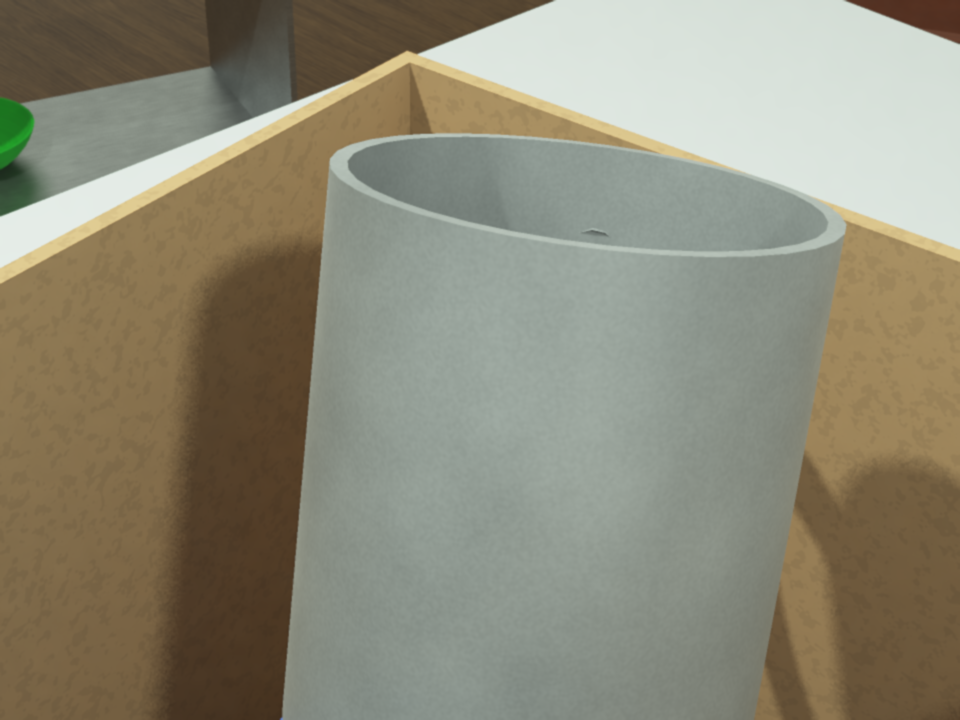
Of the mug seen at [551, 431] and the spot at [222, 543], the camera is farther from the spot at [222, 543].
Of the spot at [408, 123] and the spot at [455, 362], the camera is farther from the spot at [408, 123].
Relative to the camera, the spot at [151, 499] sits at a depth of 389 millimeters.
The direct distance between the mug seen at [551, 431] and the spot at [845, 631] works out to 187 millimeters.
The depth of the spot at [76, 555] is 374 millimeters.
